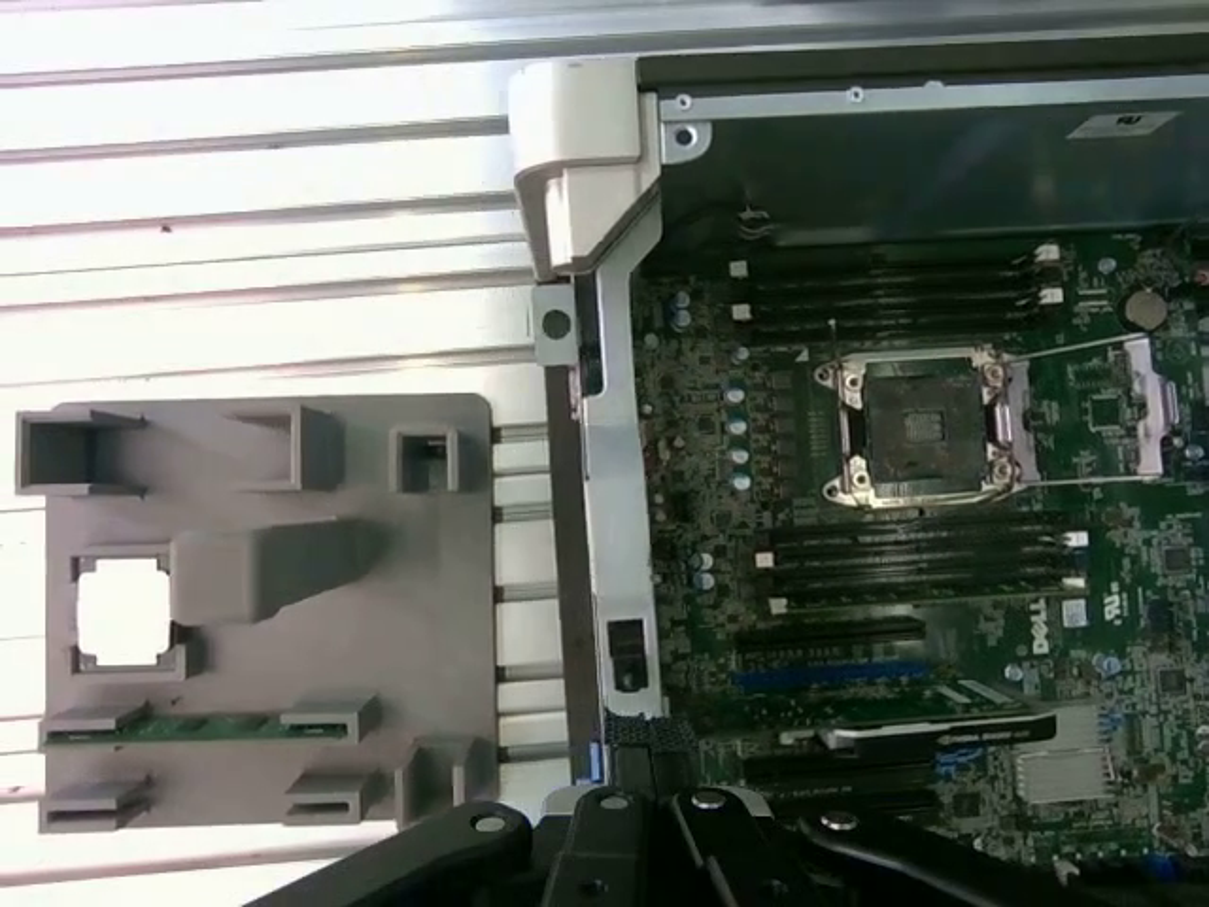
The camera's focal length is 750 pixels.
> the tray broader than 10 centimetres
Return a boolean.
true
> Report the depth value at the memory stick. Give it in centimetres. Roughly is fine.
35
